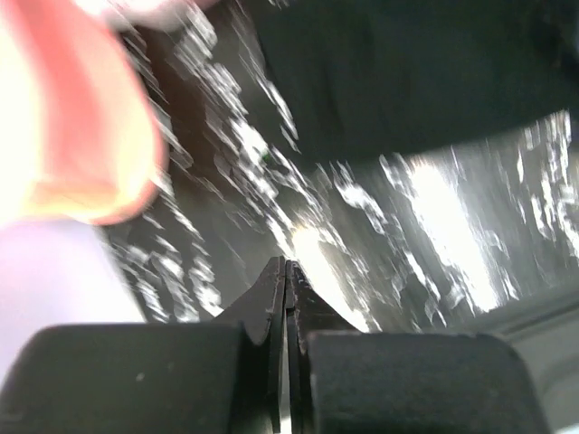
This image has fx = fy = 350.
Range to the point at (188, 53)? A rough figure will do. 43 cm
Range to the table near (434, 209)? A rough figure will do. 40 cm
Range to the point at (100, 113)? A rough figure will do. 42 cm
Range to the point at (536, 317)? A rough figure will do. 39 cm
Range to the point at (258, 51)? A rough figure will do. 42 cm
